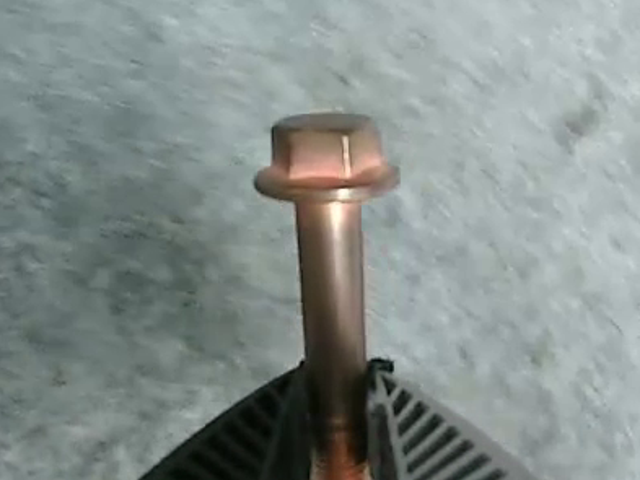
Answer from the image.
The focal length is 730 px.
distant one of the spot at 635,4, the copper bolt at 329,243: The spot at 635,4.
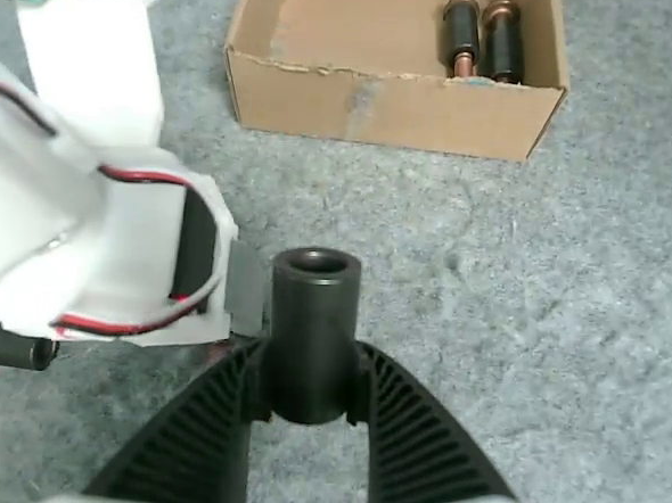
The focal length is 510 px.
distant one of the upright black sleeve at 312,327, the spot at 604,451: The spot at 604,451.
